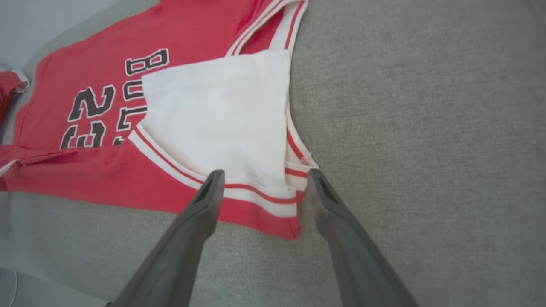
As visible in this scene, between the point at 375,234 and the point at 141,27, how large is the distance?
32.8 centimetres

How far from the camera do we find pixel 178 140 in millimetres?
166

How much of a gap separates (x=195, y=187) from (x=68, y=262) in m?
0.187

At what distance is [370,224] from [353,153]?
0.044 metres

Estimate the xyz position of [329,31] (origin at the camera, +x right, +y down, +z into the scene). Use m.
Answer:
(0.044, -0.094, 0.164)

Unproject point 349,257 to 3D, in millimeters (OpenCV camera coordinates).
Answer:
(25, 34, 67)

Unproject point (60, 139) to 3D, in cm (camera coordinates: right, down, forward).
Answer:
(-25.3, -1.4, 23.9)

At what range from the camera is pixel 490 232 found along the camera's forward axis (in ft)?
0.338

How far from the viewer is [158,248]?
6.6 cm

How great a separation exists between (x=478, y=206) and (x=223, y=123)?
6.40 inches

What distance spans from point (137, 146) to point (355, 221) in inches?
6.85

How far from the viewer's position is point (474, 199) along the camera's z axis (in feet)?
0.357

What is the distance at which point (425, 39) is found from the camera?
0.140m

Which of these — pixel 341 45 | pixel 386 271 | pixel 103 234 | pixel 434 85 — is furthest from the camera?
pixel 103 234

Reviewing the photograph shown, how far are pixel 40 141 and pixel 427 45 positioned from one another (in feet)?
1.362

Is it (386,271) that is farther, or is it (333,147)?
(333,147)

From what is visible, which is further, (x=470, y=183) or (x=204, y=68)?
(x=204, y=68)

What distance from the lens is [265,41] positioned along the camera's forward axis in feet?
0.573

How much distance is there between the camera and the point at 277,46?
16.9 centimetres

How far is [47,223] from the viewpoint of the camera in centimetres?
22.6

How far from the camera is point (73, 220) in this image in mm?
210

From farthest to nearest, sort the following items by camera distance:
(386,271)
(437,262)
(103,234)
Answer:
(103,234) → (437,262) → (386,271)

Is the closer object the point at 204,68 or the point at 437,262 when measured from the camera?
the point at 437,262
